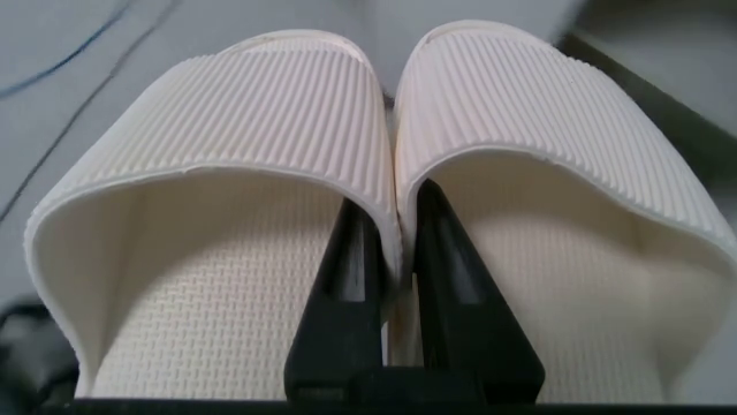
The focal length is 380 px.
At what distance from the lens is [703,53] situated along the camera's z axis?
40.7 cm

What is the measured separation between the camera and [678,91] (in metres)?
0.386

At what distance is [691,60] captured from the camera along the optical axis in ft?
1.322

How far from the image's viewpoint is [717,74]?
39.4cm

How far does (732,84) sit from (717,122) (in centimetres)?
6.0

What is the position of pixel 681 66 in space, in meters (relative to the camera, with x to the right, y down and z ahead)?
(0.340, -0.151, 0.400)

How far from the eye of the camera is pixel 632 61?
406mm

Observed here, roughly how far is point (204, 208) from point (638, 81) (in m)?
0.464

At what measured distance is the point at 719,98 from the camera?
1.249ft

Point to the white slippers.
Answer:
[392,161]

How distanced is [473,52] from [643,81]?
0.375 meters

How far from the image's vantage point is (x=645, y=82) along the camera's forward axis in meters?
0.396

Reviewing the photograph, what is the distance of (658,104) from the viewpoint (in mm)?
399

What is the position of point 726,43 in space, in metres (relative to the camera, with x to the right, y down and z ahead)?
(0.399, -0.181, 0.413)
